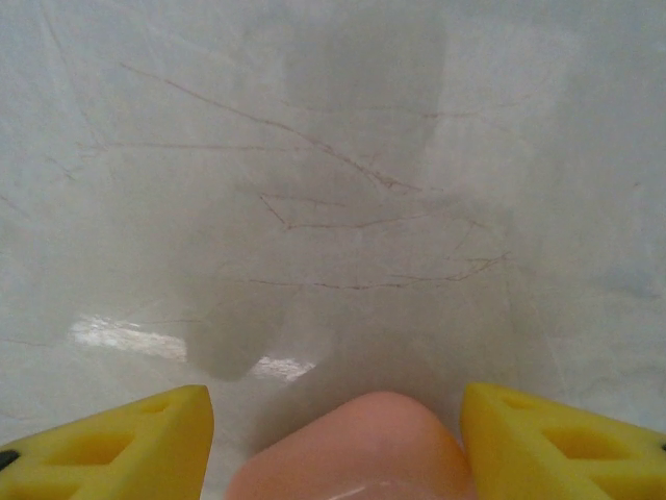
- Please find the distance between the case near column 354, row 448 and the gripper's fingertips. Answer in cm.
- 1.1 cm
